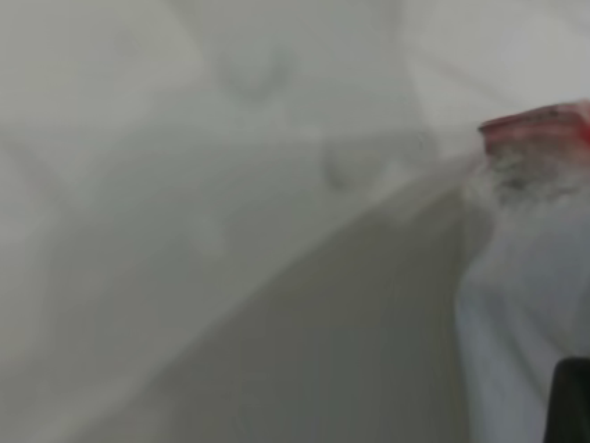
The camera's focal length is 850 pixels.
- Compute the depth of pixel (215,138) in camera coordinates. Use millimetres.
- about 320 mm
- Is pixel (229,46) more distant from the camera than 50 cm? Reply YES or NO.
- NO
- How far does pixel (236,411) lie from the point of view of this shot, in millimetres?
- about 266 mm
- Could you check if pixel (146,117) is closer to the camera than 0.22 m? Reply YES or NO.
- NO
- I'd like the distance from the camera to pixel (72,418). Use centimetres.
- about 24.0 cm
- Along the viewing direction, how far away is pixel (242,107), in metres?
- about 0.334 m
